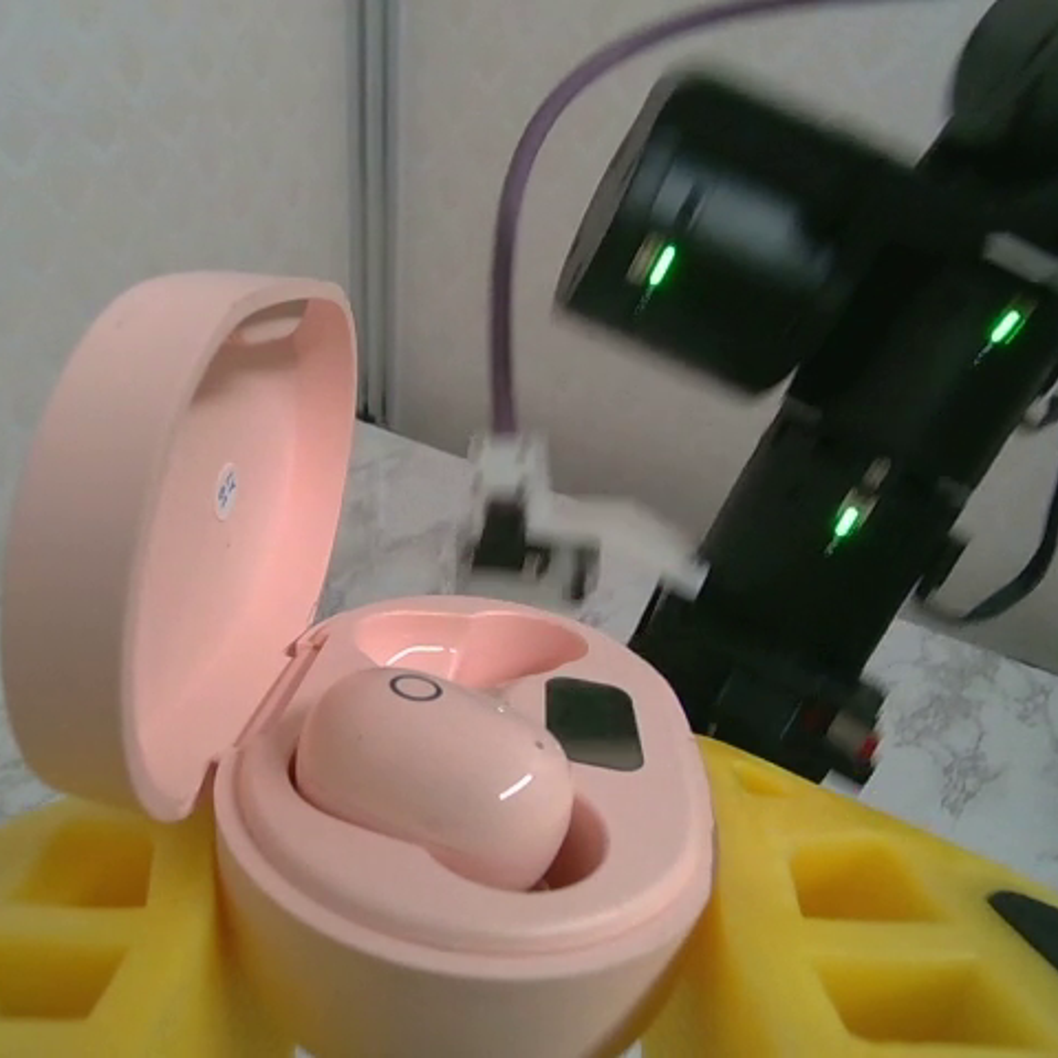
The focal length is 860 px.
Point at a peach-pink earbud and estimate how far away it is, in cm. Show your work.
Position in the image: (417, 759)
Edge pixels: (311, 709), (567, 827)
Size in the image = sqrt((567 - 311)**2 + (827 - 709)**2) = 282 px
Actual size ~ 2.0 cm
Depth = focal length * actual size / size in the image = 860 * 2.0 / 282 = 6.1 cm
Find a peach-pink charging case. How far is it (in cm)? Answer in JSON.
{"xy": [164, 660], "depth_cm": 6.9}
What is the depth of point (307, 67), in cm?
72.0
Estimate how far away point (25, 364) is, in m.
0.600
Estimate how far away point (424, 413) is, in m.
0.934
